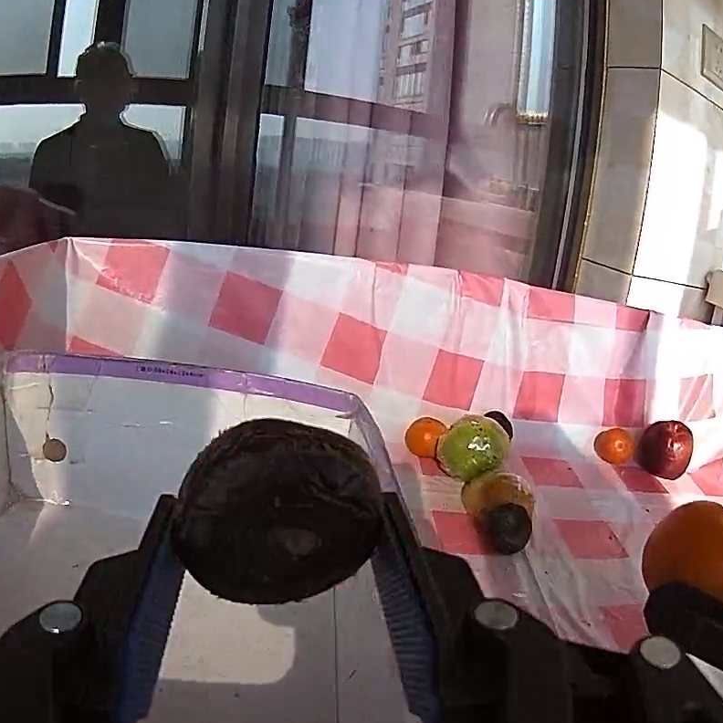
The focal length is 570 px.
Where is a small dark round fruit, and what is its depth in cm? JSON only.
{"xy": [281, 507], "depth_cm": 10.1}
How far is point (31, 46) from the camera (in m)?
0.529
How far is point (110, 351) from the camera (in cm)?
49.4
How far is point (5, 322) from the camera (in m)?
0.399
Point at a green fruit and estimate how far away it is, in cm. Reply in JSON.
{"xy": [474, 445], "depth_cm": 45.8}
